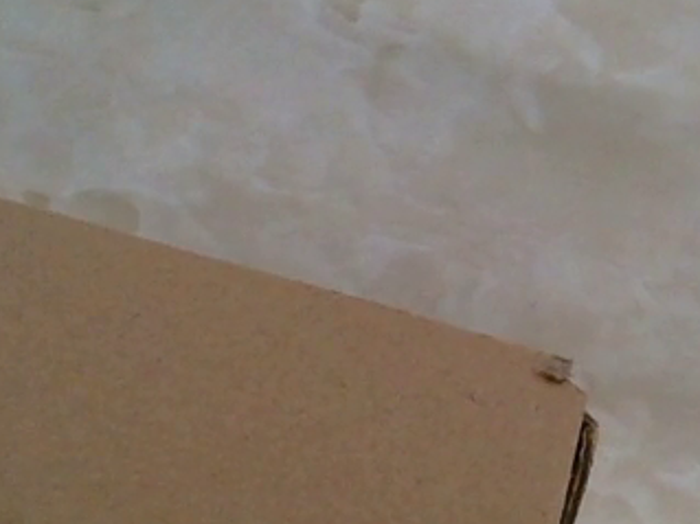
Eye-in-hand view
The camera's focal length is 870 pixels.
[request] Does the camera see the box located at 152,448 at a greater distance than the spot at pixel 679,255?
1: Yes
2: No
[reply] 2
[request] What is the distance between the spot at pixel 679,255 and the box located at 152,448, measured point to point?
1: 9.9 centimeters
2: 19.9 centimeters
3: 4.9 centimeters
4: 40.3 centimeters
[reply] 2
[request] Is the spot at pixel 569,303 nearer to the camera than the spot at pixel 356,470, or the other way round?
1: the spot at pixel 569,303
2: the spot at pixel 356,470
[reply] 2
